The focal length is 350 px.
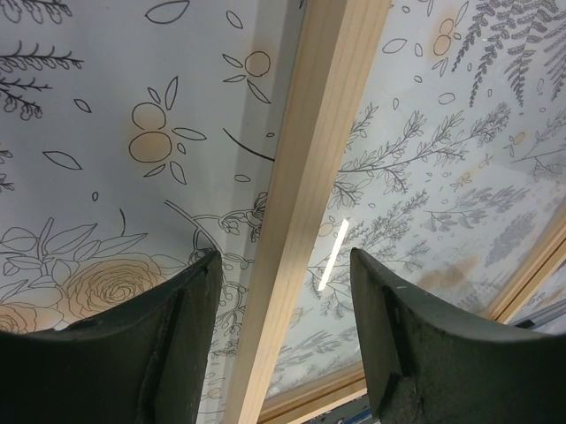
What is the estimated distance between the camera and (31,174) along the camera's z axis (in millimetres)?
97

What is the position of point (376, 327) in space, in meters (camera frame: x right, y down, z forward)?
(0.027, 0.035, 0.106)

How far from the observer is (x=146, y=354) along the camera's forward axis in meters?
0.072

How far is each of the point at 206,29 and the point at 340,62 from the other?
0.039m

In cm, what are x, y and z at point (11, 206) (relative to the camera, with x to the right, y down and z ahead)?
(-8.1, -0.2, 10.0)

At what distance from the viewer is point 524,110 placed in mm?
191

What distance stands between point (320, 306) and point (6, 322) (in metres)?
0.155

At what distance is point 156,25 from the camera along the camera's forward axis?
0.294 feet

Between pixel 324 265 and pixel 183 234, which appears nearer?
pixel 183 234

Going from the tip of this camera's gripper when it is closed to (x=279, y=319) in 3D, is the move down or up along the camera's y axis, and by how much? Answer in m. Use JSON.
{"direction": "down", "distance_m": 0.032}

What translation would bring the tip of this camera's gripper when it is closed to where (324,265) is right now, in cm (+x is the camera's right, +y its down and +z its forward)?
(2.2, 0.9, 4.3)

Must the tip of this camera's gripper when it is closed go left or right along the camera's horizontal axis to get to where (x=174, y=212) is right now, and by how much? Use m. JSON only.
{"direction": "left", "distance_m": 0.040}

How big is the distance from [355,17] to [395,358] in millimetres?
92

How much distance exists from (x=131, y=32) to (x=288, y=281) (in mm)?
108

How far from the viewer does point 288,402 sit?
28.1 centimetres

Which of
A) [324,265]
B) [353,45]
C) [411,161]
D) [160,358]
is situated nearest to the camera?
[160,358]

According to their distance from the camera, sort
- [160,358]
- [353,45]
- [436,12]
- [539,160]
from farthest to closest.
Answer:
[539,160] > [436,12] > [353,45] > [160,358]

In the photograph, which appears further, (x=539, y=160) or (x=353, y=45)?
(x=539, y=160)

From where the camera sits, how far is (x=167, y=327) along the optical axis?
8.5 cm

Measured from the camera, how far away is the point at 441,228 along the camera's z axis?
0.229m

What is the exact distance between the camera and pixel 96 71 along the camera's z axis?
0.294 feet

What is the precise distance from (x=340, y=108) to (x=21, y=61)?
0.281 ft

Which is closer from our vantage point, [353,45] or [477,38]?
[353,45]

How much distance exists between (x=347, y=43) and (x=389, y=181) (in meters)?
0.088

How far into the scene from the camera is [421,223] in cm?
21.4

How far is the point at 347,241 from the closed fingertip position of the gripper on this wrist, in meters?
0.052

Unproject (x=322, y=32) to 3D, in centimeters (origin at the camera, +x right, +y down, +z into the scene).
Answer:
(1.0, -5.3, 10.1)
